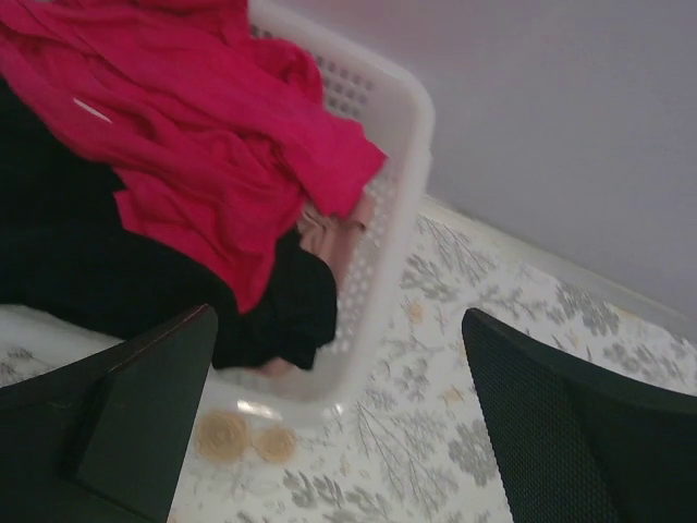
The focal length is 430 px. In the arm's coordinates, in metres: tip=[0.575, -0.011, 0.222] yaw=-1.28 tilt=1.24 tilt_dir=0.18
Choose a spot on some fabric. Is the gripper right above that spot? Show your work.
Fabric: at (209, 120)
Going straight down, the gripper lands at: (277, 359)
Error right in the image ≈ -0.056 m
Error up in the image ≈ 0.148 m
Image right, in the arm's axes = (cos(yaw), sin(yaw)) = (cos(-1.28), sin(-1.28)) = (0.287, -0.958)
Image up, in the arm's axes = (-sin(yaw), cos(yaw)) = (0.958, 0.287)
Move = error right · image right + error up · image up = -0.056 · (0.287, -0.958) + 0.148 · (0.958, 0.287) = (0.126, 0.096) m
Goal = tip + move = (0.575, -0.011) + (0.126, 0.096) = (0.701, 0.085) m
Distance to move = √(0.126² + 0.096²) = 0.158 m
Lined up (within 0.02 m)? 0.158 ≥ 0.02, so no
